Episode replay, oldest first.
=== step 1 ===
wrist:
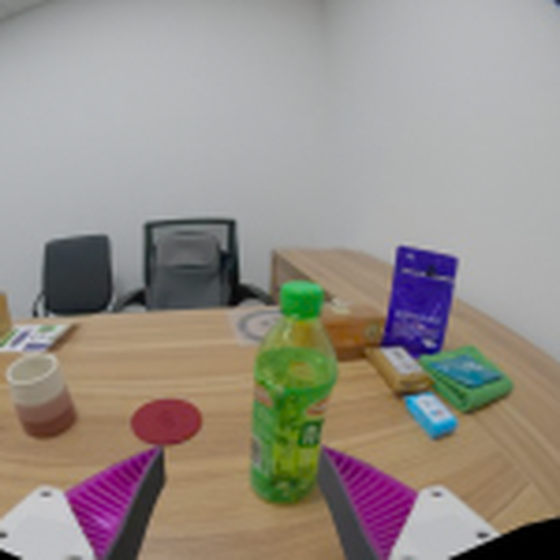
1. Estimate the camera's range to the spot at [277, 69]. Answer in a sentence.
The camera is separated from the spot at [277, 69] by 1.58 meters.
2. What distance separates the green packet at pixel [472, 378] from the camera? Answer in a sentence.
The depth of the green packet at pixel [472, 378] is 0.42 meters.
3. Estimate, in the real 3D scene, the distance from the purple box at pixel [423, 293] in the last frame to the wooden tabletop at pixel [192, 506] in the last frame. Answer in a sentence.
The distance separating the purple box at pixel [423, 293] in the last frame and the wooden tabletop at pixel [192, 506] in the last frame is roughly 0.49 meters.
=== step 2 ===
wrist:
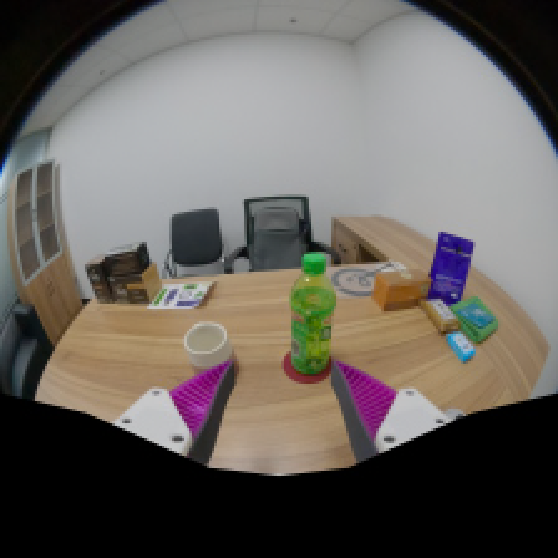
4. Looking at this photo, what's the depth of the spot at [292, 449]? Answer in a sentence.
In camera coordinates, the spot at [292, 449] has a depth of 0.22 meters.
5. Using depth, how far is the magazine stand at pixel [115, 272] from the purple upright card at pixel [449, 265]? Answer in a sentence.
The actual distance between the magazine stand at pixel [115, 272] and the purple upright card at pixel [449, 265] is close to 0.92 meters.
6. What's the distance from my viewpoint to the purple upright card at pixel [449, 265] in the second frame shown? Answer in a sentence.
From the lens, the purple upright card at pixel [449, 265] in the second frame shown is about 0.45 meters away.
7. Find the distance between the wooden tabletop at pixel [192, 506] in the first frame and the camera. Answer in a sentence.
The wooden tabletop at pixel [192, 506] in the first frame appears at a camera distance of 0.24 meters.
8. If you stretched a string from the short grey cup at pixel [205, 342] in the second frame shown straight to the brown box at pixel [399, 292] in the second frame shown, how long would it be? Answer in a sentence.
The estimated distance from the brown box at pixel [399, 292] in the second frame shown to the short grey cup at pixel [205, 342] in the second frame shown is 0.43 meters.
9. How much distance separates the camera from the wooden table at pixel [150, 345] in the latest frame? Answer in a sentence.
From the look of it, the wooden table at pixel [150, 345] in the latest frame is 0.40 meters from the camera.
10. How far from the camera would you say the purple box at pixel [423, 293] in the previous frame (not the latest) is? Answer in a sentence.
The z-distance from the camera to the purple box at pixel [423, 293] in the previous frame (not the latest) is 0.54 meters.
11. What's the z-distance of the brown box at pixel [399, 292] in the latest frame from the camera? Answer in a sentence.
The camera is separated from the brown box at pixel [399, 292] in the latest frame by 0.46 meters.
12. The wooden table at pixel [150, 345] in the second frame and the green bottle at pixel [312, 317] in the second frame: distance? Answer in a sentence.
Measured point to point, the wooden table at pixel [150, 345] in the second frame and the green bottle at pixel [312, 317] in the second frame are 0.36 meters apart.
